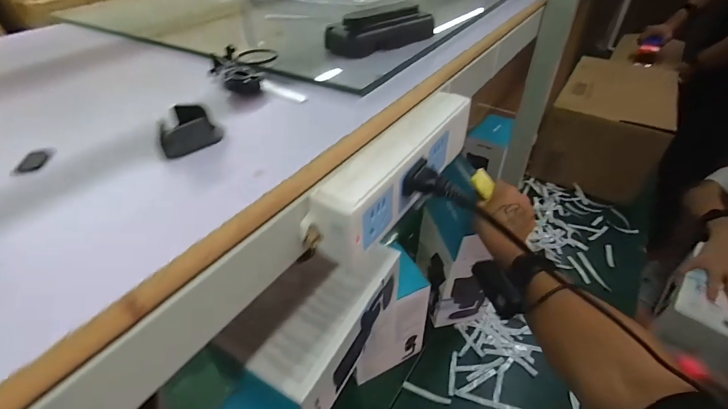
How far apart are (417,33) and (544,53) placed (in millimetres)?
322

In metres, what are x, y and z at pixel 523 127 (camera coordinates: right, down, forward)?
(0.281, -0.136, 0.631)

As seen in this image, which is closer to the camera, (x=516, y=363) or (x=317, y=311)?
(x=317, y=311)

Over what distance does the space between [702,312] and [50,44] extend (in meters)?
1.018

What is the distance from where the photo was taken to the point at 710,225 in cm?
71.9

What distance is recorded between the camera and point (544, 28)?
21.11 inches

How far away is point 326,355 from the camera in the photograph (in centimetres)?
40.0

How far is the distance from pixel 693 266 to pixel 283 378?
82.5 cm

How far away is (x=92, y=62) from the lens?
1.130 feet

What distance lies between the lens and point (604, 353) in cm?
29.9

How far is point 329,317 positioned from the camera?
429 mm

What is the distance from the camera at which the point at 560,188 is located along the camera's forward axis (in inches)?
42.36

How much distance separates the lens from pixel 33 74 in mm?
327

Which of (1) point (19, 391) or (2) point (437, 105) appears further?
(2) point (437, 105)

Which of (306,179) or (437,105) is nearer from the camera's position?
(306,179)

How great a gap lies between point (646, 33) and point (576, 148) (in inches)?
24.15

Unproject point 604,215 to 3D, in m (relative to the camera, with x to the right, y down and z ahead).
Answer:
(0.668, 0.031, 0.997)

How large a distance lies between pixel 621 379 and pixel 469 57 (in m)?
0.308

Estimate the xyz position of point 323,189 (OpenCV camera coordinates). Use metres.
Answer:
(-0.023, -0.009, 0.205)

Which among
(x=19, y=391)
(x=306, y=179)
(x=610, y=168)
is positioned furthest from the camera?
(x=610, y=168)

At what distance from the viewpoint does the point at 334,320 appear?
42.8 cm

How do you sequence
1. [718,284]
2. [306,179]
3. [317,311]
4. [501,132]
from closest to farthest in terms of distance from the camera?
1. [306,179]
2. [317,311]
3. [718,284]
4. [501,132]

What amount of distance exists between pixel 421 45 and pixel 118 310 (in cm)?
31.1
